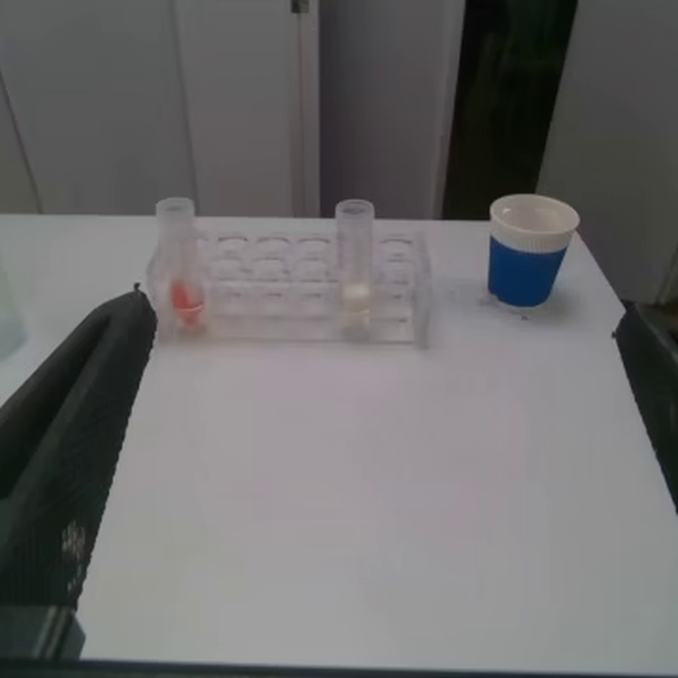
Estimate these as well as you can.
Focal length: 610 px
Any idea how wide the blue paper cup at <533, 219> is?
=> about 6.3 centimetres
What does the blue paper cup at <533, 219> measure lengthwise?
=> about 10.0 centimetres
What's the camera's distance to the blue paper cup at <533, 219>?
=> about 55.8 centimetres
